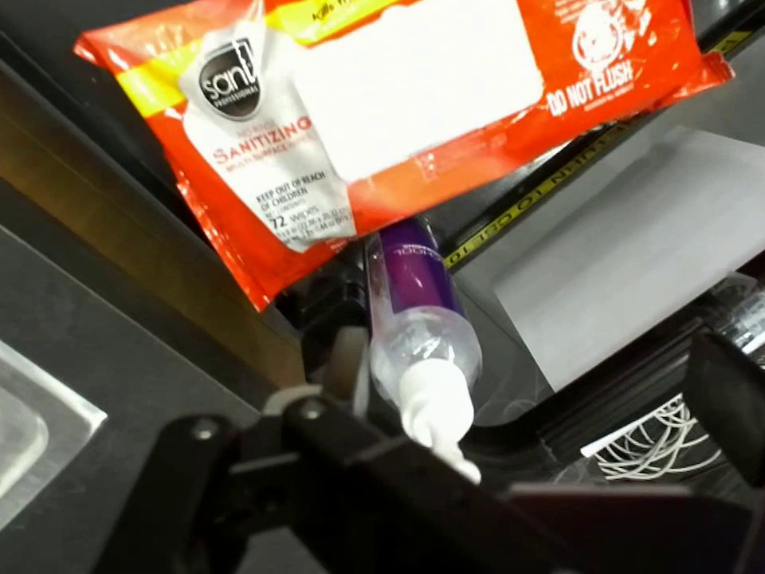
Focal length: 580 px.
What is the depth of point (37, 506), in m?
0.379
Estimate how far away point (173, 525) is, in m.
0.083
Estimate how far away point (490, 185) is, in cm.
35.5
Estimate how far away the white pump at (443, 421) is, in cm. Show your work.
Real size ≈ 2.6 cm
Edges: (401, 425), (473, 419)
Size in pixels = √((473 - 401)² + (425 - 419)²) = 72 px
Depth = focal length × real size / size in pixels = 580 × 2.6 / 72 = 20.9 cm
